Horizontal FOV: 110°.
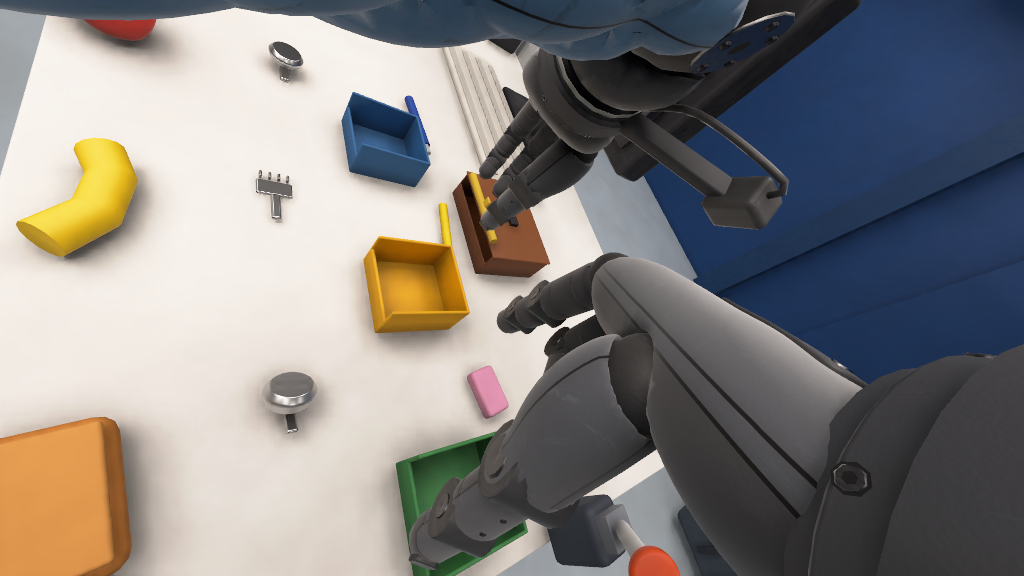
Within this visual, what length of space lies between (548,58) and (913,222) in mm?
3571

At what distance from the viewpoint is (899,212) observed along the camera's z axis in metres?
2.508

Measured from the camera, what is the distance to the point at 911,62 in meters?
2.489

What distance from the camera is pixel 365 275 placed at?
443 mm

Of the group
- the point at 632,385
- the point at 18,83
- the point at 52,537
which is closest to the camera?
the point at 632,385

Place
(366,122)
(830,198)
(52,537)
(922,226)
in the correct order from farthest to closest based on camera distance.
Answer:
(830,198) > (922,226) > (366,122) > (52,537)

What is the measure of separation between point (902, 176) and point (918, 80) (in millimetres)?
705

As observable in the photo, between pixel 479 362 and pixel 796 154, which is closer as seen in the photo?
pixel 479 362

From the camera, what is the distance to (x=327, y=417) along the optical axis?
347 mm

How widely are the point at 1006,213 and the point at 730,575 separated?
2750 mm

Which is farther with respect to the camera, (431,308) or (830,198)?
(830,198)

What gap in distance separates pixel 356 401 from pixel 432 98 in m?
0.603

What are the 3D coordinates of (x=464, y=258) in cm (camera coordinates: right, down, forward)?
(-7.4, -4.6, 56.3)

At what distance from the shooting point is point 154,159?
358 millimetres

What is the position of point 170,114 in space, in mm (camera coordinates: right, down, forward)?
(-368, -187, 388)

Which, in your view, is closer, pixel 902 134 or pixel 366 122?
pixel 366 122

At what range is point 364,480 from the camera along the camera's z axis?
0.342 m

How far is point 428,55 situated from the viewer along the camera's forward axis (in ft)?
2.578

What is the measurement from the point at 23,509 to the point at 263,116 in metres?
0.430

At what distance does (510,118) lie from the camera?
840 mm

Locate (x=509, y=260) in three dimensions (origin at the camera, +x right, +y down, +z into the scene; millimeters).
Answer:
(-4, -42, 553)

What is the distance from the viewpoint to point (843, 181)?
2728mm

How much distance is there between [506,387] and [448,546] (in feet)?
1.253
